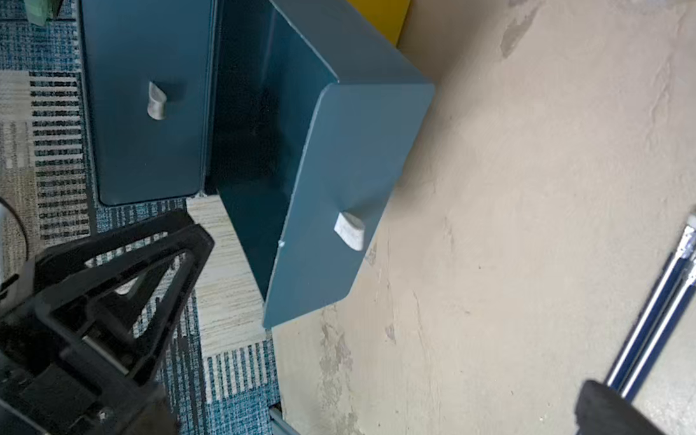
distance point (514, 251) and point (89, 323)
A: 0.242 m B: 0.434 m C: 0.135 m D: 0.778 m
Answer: A
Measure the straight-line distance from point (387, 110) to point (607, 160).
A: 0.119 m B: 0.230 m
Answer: A
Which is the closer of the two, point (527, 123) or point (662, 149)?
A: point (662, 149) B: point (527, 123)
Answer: A
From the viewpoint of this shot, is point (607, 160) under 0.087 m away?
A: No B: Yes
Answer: A
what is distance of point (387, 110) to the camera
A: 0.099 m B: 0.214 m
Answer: B
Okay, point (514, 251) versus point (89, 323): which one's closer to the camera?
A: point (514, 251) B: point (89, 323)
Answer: B
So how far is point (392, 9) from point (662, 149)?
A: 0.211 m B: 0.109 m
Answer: A
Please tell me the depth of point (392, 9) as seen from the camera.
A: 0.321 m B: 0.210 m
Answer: A
